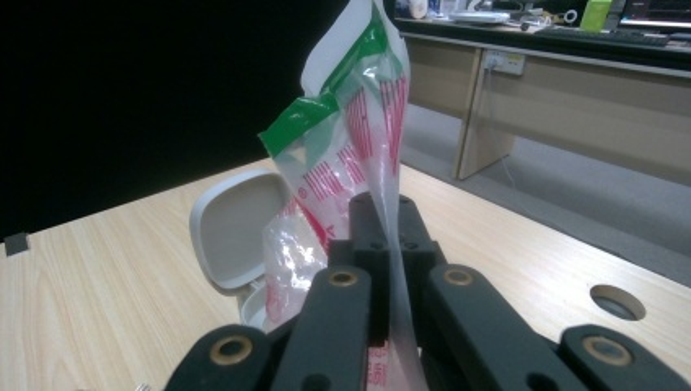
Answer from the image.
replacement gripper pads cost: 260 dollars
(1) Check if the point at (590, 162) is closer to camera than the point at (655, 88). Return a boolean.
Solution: false
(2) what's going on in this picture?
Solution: a black robot gripper is holding a clear plastic packet with green and pink printing over a light wooden table, with an open white container behind it and a desk in the background.
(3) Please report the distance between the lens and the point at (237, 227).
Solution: 23.2 cm
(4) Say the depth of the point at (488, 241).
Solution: 46.2 cm
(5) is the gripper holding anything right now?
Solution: yes, it's gripping a crinkly plastic packet with green and pink printing.
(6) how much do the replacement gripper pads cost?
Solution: the replacement gripper pads cost 260 dollars.
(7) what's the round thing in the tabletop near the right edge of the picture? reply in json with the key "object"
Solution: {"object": "hole in the table"}
